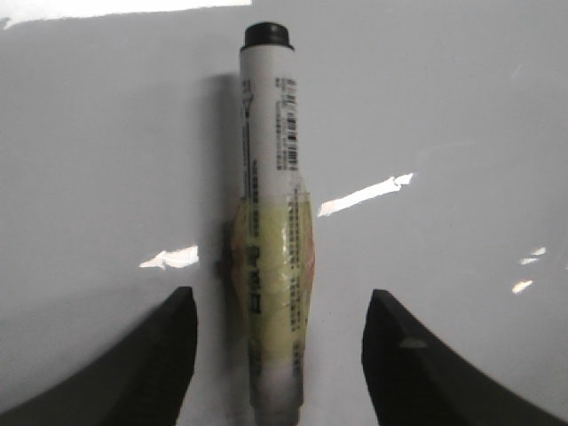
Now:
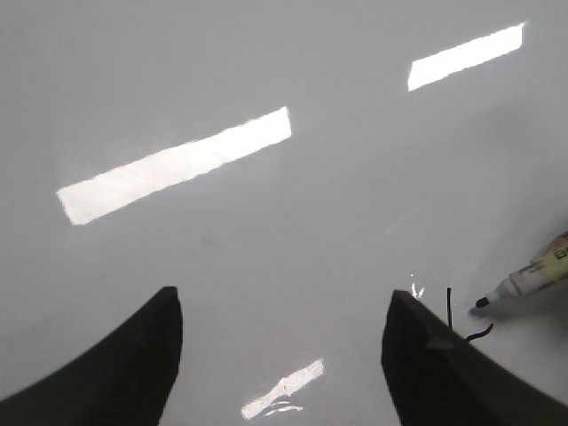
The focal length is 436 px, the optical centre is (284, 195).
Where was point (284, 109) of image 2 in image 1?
out of view
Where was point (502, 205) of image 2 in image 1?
[522, 87]
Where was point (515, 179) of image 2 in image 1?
[545, 60]
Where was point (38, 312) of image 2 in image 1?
out of view
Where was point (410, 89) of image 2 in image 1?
out of view
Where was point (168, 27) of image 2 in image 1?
out of view
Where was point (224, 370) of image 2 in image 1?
[32, 200]
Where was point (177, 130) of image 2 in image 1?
out of view
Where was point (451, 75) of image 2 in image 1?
out of view
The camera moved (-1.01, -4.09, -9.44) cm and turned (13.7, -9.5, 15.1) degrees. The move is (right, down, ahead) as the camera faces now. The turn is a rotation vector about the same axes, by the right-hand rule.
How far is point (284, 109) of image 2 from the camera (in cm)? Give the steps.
Match in image 1: out of view, so can't triangulate
Depth by eye ≈ 26.3 cm
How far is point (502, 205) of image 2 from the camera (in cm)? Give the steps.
Match in image 1: (522, 87)
Lens distortion: small
With the camera's turn undone = (522, 87) rotated by (-13.7, 9.5, -15.1) degrees = (584, 116)
Disparity in y = 116 - 205 = -89 px
Pixels from centre = 116 - 195 = -79 px
Depth = (focal length × move down - pixels from centre × move ahead) / disparity = (436 × (-4.09) - (-79) × (-9.44)) / (-89) = (-1783.24 - 745.76) / (-89) = -2529 / (-89) = 28.4 cm
